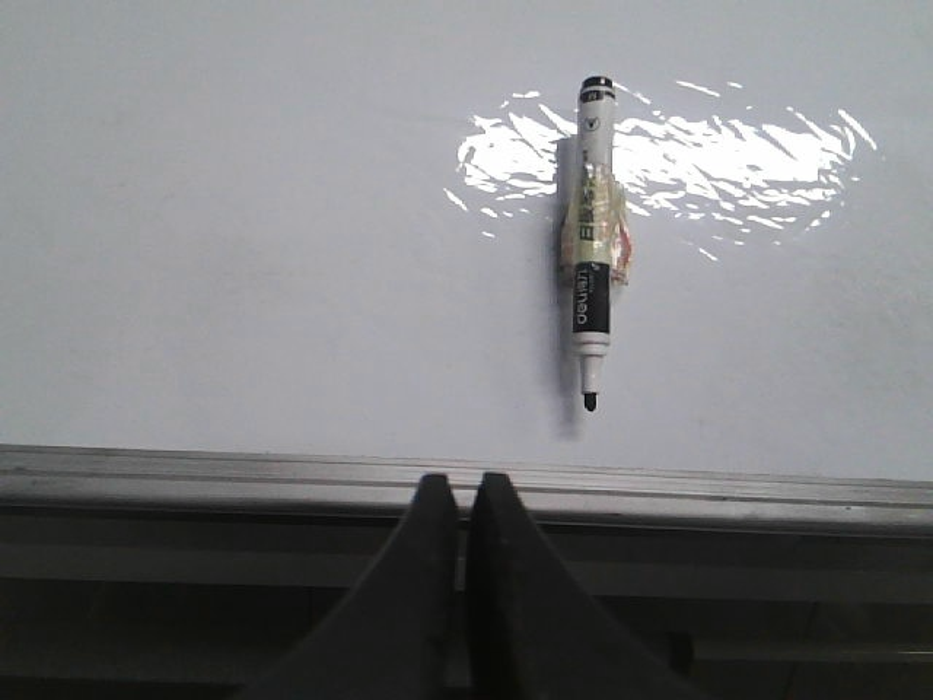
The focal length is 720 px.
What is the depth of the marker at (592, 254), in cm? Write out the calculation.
True span ≈ 12.9 cm
Opposite edges: (582, 392), (607, 78)
Span in the image = √((607 - 582)² + (392 - 78)²) = 315 px
Depth = focal length · true span / span in the image = 720 · 12.9 / 315 = 29.5 cm
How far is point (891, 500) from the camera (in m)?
0.296
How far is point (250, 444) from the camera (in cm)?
28.0
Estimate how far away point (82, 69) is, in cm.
31.8
